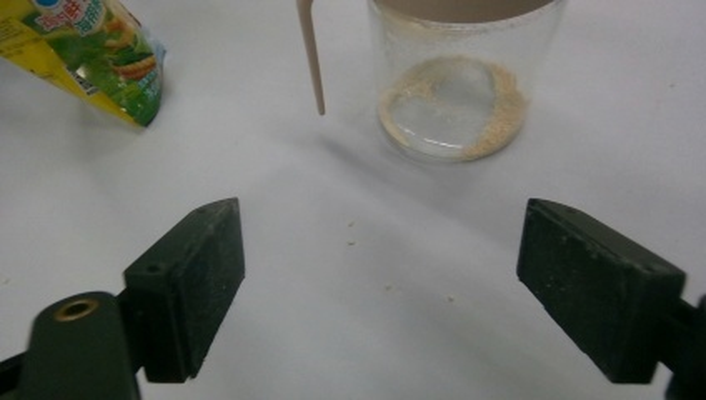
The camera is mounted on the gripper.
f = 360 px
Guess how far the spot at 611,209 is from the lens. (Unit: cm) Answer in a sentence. From where the picture was taken, the spot at 611,209 is about 15.6 cm away.
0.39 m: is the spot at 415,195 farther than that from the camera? No
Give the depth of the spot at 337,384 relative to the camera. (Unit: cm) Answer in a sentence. The depth of the spot at 337,384 is 13.9 cm.
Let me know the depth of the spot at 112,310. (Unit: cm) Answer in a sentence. Along the camera's viewing axis, the spot at 112,310 is 6.1 cm out.
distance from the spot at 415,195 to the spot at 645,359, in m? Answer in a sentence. The estimated distance from the spot at 645,359 to the spot at 415,195 is 0.116 m.
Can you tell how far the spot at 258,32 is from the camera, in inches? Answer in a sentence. The distance from the camera to the spot at 258,32 is 10.7 in.
